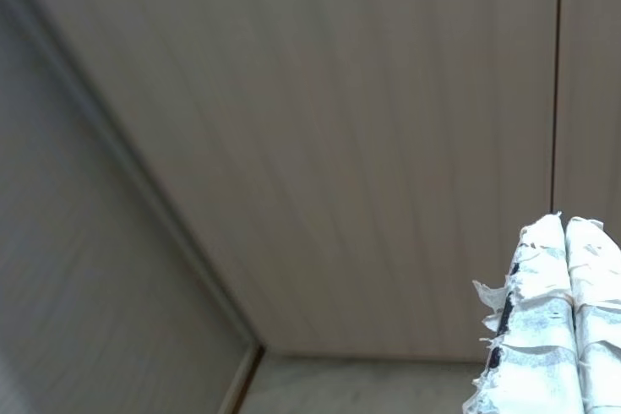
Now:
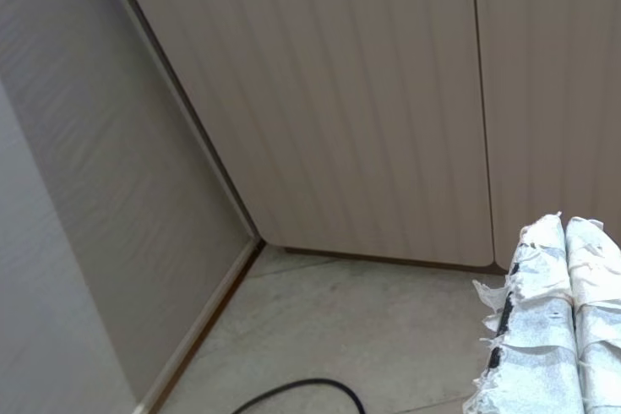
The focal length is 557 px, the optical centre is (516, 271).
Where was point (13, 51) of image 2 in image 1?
out of view
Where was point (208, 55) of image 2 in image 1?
[202, 162]
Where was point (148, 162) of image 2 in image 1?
[129, 292]
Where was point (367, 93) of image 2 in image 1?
[407, 196]
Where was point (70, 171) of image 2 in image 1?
[33, 333]
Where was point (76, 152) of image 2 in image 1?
[39, 306]
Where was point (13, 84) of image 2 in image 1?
out of view
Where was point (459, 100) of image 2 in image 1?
[523, 200]
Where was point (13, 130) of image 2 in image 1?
out of view
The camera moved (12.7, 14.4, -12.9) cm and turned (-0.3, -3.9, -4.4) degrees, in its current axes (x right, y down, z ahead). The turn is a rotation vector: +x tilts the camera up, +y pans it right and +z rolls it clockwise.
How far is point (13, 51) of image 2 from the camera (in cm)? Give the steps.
In image 1: out of view, so can't triangulate
Depth by eye ≈ 59.8 cm
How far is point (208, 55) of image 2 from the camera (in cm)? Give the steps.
In image 1: (202, 162)
Lens distortion: small
Corrected for the turn = (202, 162) rotated by (0.3, 3.9, 4.4) degrees = (259, 141)
Parallax in y = 141 − 55 = 86 px
Pixels from centre = 141 − 271 = -130 px
Depth = (focal length × move down − pixels from centre × move ahead) / parallax = (557 × 14.4 − (-130) × (-12.9)) / 86 = (8020.8 − 1677) / 86 = 6343.8 / 86 = 73.8 cm
